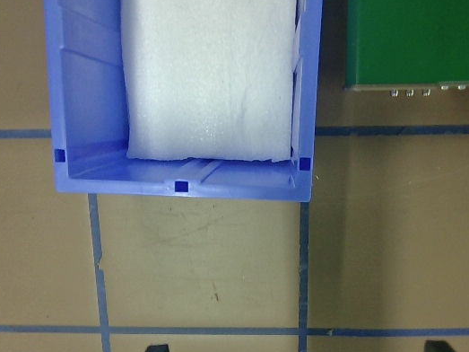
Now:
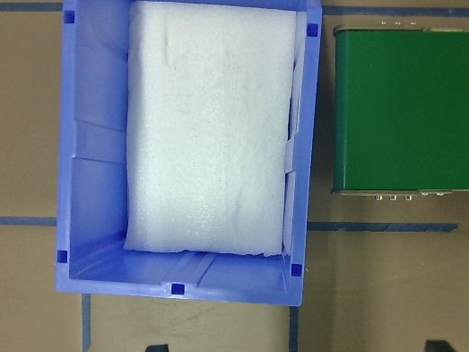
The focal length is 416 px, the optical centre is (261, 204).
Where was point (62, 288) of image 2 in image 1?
[62, 189]
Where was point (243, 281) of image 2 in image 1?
[249, 180]
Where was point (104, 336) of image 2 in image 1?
[115, 248]
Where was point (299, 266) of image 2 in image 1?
[308, 160]
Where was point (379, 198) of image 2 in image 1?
[395, 92]
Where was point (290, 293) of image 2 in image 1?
[299, 187]
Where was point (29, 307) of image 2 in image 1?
[38, 221]
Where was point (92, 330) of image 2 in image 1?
[103, 243]
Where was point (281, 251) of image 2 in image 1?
[289, 157]
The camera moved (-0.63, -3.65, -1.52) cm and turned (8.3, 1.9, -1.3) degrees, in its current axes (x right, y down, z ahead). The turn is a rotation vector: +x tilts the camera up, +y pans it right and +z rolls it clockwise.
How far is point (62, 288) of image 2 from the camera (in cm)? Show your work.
In image 1: (62, 189)
Lens distortion: small
Without the rotation = (62, 189) rotated by (-8.3, -1.9, 1.3) degrees = (44, 245)
Shift in y = 245 - 288 = -43 px
Pixels from centre = 245 - 204 = 41 px
Depth = (focal length × move down - pixels from centre × move ahead) / shift = (416 × (-3.65) - 41 × (-1.52)) / (-43) = (-1518.4 - (-62.32)) / (-43) = -1456.08 / (-43) = 33.9 cm
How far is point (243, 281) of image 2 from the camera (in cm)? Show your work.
In image 1: (249, 180)
Lens distortion: small
Without the rotation = (249, 180) rotated by (-8.3, -1.9, 1.3) degrees = (235, 240)
Shift in y = 240 - 281 = -41 px
Pixels from centre = 240 - 204 = 36 px
Depth = (focal length × move down - pixels from centre × move ahead) / shift = (416 × (-3.65) - 36 × (-1.52)) / (-41) = (-1518.4 - (-54.72)) / (-41) = -1463.68 / (-41) = 35.7 cm
